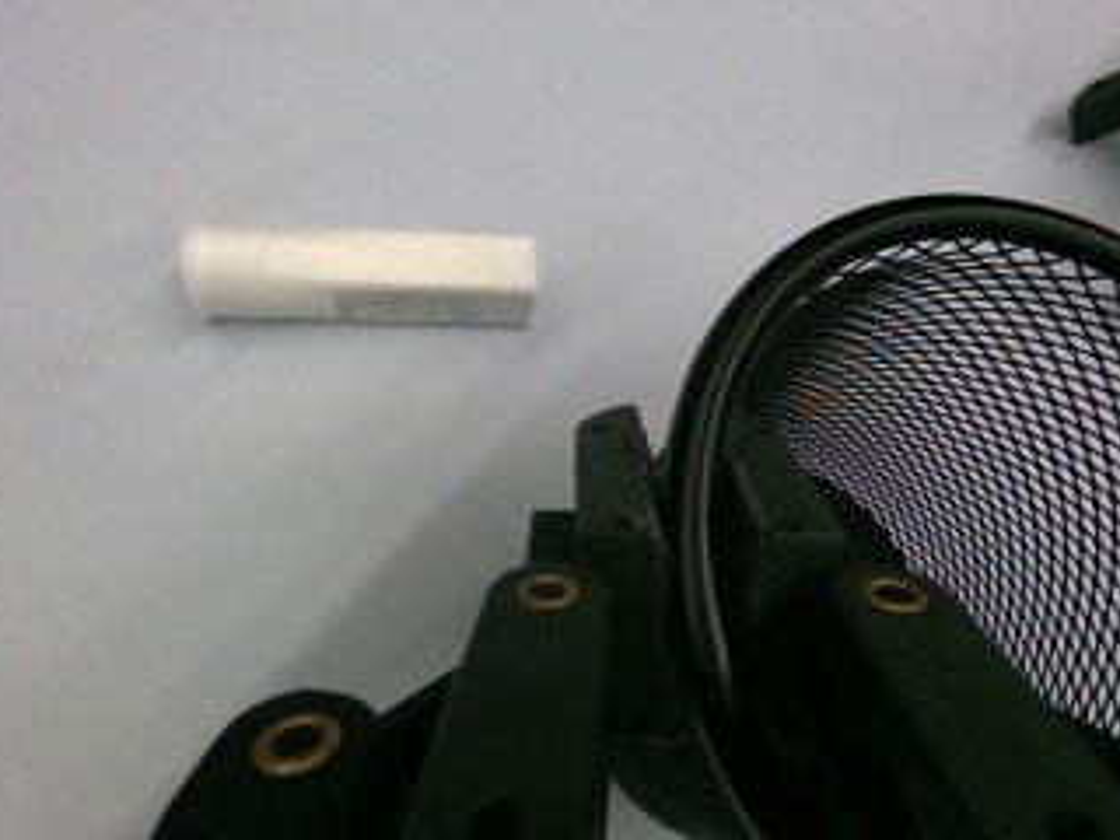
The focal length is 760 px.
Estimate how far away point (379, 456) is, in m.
0.205
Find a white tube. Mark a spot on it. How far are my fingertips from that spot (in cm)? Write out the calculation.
Where the fingertips would meet: pixel (670, 470), depth ≈ 11.4 cm
White tube: pixel (355, 278), depth ≈ 20.2 cm
Ahead = object depth − fingertip depth = 20.2 − 11.4 = 8.8 cm
Right of the fingertips ≈ -7.6 cm
Down from the fingertips ≈ -4.5 cm
Straight-line distance = √(ahead² + right² + down²) = √(8.8² + (-7.6)² + (-4.5)²) = 12.5 cm
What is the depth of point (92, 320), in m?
0.210
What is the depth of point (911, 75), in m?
0.293
